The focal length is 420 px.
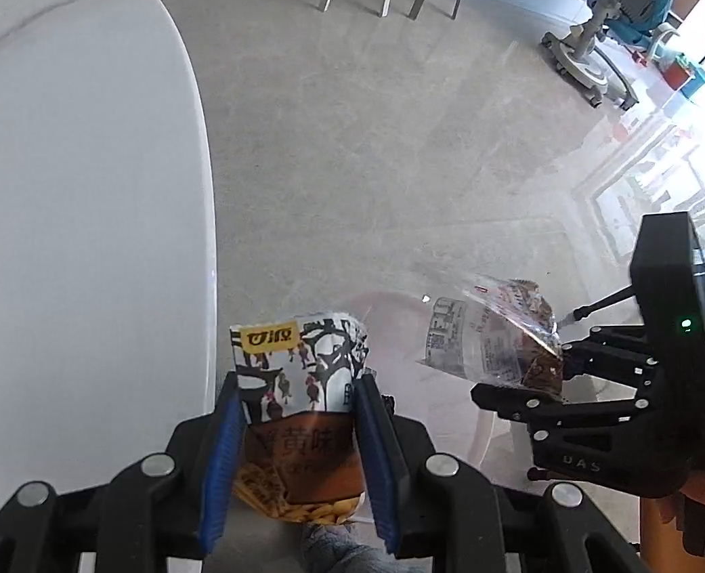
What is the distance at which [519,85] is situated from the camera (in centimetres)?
164.4

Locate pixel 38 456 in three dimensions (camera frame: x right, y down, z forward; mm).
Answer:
(-138, 78, 138)

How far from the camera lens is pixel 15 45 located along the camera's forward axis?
218 millimetres

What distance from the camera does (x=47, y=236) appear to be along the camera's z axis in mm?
176

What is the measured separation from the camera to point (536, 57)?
6.022ft

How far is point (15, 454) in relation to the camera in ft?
0.44

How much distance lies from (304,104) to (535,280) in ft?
2.96

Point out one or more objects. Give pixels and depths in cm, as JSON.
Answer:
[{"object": "orange snack packet", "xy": [301, 391], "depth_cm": 11.5}]

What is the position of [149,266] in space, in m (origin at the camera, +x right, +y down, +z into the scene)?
(-0.098, -0.010, 0.186)

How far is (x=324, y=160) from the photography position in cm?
116.4

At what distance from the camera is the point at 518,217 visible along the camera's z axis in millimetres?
1297

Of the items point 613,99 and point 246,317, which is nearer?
point 246,317

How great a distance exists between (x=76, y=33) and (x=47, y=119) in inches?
4.09

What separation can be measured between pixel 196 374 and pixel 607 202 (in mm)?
1810

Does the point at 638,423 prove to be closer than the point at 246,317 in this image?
Yes

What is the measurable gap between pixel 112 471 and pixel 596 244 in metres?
1.63

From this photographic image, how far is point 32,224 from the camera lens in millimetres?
176

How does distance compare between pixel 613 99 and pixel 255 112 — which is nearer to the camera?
pixel 255 112
